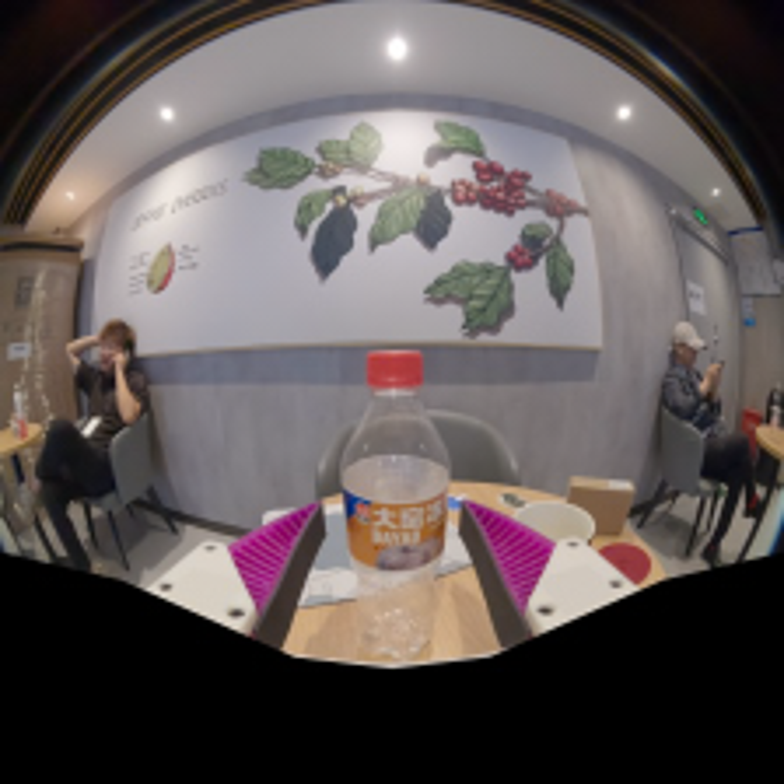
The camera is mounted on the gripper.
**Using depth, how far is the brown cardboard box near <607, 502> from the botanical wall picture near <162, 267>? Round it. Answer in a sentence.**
Measured point to point, the brown cardboard box near <607, 502> and the botanical wall picture near <162, 267> are 73 inches apart.

